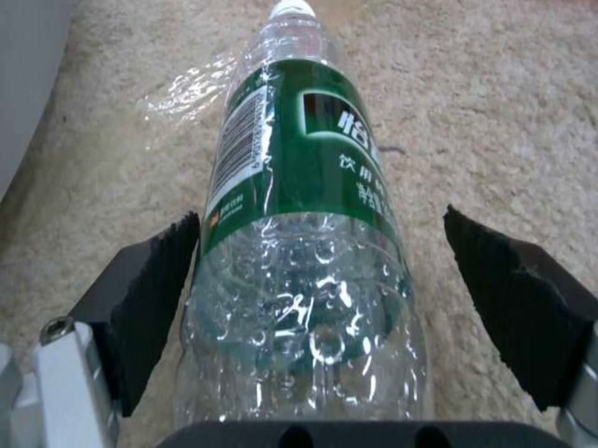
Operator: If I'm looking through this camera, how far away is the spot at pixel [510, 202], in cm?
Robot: 14.9 cm.
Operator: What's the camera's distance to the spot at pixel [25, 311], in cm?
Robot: 12.6 cm.
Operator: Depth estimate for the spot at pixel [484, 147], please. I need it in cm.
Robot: 16.7 cm.
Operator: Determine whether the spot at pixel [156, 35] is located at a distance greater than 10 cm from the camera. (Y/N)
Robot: Y.
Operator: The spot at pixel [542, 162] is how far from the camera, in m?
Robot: 0.161 m.
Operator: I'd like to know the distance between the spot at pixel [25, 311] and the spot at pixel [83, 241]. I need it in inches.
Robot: 1.2 in.
